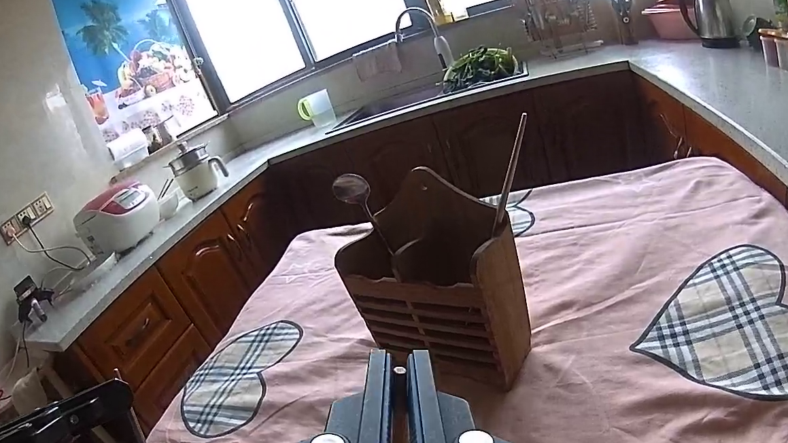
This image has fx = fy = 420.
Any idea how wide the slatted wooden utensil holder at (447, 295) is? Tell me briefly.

Close to 17.8 cm.

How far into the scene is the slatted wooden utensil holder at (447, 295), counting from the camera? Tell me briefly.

Depth: 32.0 cm.

